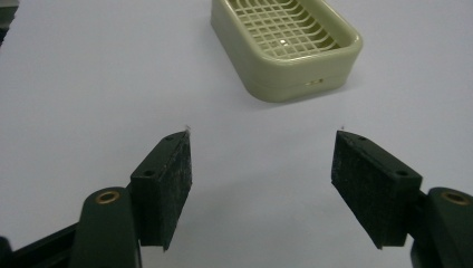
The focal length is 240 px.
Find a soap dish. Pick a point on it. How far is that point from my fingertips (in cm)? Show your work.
Where the fingertips would meet: pixel (257, 150), depth ~ 11.4 cm
Soap dish: pixel (292, 45), depth ~ 18.3 cm
Ahead = object depth - fingertip depth = 18.3 - 11.4 = 6.9 cm
Right of the fingertips ~ 3.3 cm
Down from the fingertips ~ -7.5 cm
Straight-line distance = sqrt(ahead**2 + right**2 + down**2) = sqrt(6.9**2 + 3.3**2 + (-7.5)**2) = 10.7 cm
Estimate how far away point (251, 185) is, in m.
0.135
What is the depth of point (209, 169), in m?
0.138
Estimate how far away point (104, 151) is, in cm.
14.0
